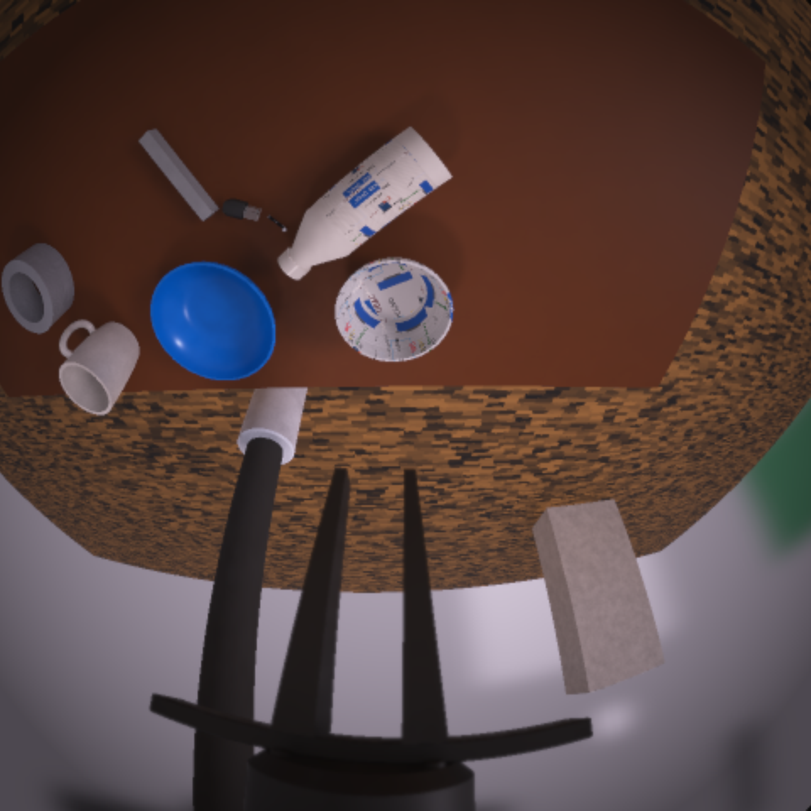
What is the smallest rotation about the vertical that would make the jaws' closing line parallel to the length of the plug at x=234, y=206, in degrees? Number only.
25
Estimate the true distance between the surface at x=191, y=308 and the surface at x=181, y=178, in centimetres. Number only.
15
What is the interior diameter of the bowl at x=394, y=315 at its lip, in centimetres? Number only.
11
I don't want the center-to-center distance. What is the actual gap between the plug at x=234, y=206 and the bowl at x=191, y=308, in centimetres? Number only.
5
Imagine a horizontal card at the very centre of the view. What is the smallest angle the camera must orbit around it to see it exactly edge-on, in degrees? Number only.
45
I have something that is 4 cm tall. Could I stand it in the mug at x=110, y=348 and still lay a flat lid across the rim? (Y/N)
Y
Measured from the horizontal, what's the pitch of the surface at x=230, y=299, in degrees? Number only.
0
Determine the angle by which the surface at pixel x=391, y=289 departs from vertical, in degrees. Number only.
90
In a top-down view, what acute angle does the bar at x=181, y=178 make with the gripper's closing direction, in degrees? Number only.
62
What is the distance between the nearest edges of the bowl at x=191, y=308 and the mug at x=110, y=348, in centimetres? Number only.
6
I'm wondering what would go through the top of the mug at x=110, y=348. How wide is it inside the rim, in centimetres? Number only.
8
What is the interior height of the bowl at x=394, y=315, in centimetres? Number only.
5
